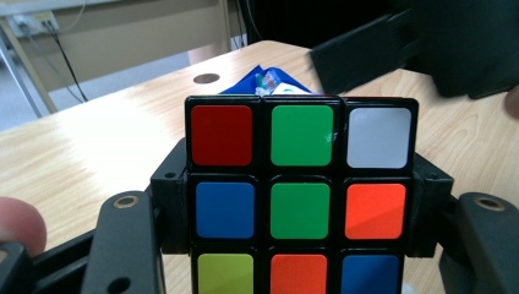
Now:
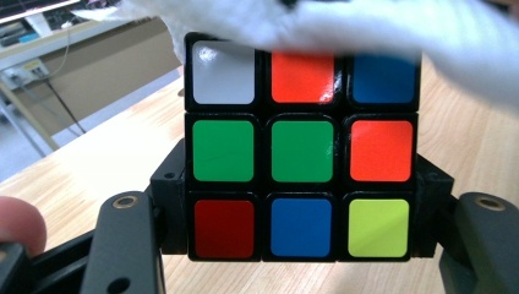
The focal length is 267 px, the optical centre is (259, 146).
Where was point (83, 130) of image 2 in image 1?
[84, 95]
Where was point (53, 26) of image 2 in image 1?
out of view
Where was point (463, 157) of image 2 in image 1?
hidden
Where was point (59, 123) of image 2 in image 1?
[59, 80]
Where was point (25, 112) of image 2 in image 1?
[25, 61]
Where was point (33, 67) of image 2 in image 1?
[44, 19]
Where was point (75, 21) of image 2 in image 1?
out of view
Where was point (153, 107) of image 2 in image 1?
[167, 87]
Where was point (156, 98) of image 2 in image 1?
[170, 79]
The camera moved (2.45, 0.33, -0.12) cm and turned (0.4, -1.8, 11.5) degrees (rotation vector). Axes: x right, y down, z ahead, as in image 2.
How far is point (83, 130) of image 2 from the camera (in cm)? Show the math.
In image 1: (84, 95)
Lens distortion: small
Without the rotation = (84, 95) rotated by (-0.4, 1.8, -11.5) degrees = (90, 132)
Parallax in x = 90 - 83 = 7 px, too small to triangulate
Depth ≈ 140.7 cm
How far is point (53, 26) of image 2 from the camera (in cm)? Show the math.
In image 1: out of view, so can't triangulate
Depth ≈ 135.3 cm
